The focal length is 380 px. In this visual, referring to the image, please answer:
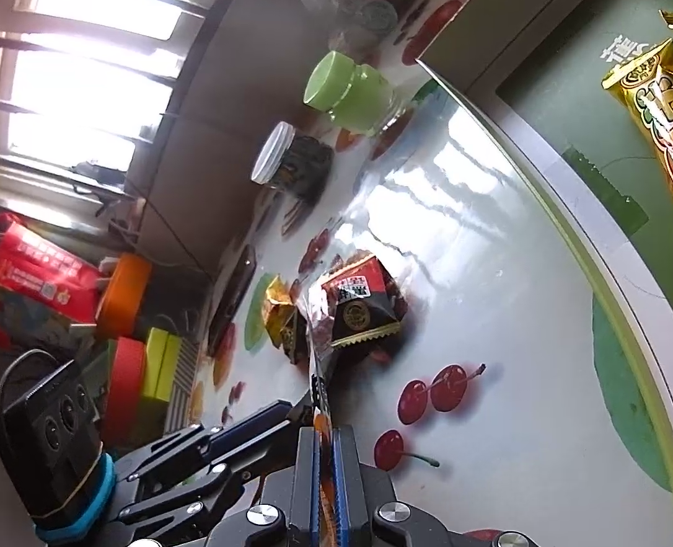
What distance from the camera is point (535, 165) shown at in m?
0.136

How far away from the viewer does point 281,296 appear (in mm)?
318

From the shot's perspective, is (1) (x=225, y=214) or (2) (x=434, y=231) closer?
(2) (x=434, y=231)

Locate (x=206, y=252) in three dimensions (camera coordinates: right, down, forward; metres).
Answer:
(-0.266, -0.049, 0.755)

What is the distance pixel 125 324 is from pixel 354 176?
1.912 feet

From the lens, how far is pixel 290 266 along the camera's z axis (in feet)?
1.177

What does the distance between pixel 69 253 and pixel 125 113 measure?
1.142ft

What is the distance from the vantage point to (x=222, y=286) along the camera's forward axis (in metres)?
0.641

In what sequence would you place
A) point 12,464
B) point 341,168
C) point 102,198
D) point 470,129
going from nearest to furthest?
point 12,464, point 470,129, point 341,168, point 102,198

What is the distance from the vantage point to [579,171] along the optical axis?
11.6 centimetres

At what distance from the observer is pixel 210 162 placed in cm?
64.5

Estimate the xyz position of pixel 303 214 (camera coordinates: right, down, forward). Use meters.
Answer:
(-0.033, -0.060, 0.383)

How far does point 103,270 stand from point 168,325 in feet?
0.655

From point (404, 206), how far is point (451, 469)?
5.80 inches

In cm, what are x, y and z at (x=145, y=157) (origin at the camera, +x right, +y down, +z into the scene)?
(-35.8, -23.5, 64.5)

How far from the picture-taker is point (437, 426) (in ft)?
0.447

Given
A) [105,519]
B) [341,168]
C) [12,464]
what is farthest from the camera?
[341,168]

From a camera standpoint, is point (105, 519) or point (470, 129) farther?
point (470, 129)

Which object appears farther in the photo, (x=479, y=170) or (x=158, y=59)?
(x=158, y=59)

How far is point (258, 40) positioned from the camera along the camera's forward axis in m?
0.502

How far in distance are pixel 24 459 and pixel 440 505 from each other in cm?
17.6

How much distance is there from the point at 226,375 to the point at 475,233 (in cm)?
35.4

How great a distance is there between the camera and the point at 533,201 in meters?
0.135
